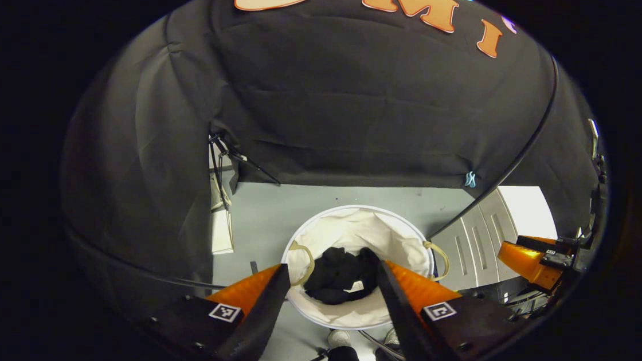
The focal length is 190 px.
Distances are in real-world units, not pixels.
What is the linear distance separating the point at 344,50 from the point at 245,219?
100.4 centimetres

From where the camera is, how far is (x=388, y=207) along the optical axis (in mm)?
1050

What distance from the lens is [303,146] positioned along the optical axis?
89.7 cm

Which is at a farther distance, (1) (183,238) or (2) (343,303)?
(1) (183,238)

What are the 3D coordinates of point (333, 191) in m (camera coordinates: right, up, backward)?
(0.074, -0.072, -1.094)

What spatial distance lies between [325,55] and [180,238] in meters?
0.992

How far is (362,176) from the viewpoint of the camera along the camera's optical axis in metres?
1.078

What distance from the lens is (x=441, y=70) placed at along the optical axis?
465 millimetres

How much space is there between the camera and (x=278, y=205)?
995mm

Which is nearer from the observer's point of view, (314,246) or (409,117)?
(314,246)

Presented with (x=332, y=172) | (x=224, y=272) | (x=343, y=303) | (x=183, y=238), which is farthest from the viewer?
(x=332, y=172)

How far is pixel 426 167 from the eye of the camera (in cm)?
99.1

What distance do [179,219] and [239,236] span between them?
0.349 metres

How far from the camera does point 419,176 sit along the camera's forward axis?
106.5cm

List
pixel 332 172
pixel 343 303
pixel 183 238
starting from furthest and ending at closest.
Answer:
pixel 332 172
pixel 183 238
pixel 343 303

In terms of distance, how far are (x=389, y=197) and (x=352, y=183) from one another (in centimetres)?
26.3

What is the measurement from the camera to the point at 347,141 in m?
0.868

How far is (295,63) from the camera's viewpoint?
542mm

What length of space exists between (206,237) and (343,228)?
0.680m

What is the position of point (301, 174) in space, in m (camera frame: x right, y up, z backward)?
(-0.115, 0.040, -1.062)

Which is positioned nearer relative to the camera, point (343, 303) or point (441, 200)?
point (343, 303)

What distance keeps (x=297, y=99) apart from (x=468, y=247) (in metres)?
1.000

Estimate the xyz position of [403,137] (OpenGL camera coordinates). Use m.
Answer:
(0.409, 0.246, -0.827)
